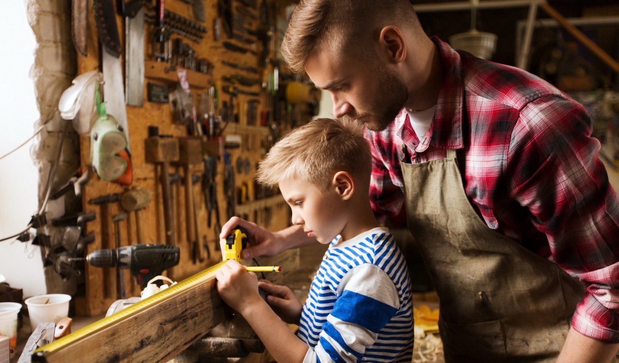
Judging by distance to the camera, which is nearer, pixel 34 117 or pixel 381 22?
pixel 381 22

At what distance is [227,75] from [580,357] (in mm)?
3504

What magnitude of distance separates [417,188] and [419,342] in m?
0.94

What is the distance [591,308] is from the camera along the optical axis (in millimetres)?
1161

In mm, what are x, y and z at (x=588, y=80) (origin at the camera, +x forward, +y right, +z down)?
(6320, 3821, -1385)

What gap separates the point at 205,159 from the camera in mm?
3672

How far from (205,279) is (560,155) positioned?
96 cm

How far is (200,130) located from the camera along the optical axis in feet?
11.8

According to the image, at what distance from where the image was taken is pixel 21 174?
227 centimetres

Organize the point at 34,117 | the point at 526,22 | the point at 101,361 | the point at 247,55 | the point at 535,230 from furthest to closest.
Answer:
the point at 526,22 → the point at 247,55 → the point at 34,117 → the point at 535,230 → the point at 101,361

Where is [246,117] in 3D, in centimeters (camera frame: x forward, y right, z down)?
(445, -61, -62)

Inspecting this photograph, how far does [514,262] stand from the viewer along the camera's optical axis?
138 centimetres

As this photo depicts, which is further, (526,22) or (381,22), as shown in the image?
(526,22)

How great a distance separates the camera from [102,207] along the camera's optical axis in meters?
2.62

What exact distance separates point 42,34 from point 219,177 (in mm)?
1985

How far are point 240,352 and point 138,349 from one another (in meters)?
0.41

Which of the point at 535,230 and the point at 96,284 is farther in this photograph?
the point at 96,284

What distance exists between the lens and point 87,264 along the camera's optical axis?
249 centimetres

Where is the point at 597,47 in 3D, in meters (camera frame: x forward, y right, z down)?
(5.61, 3.50, -1.63)

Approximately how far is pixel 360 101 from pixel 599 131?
6.28m

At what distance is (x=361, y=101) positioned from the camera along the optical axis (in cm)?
124

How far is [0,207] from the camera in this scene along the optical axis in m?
2.28

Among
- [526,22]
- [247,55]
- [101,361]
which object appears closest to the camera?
[101,361]
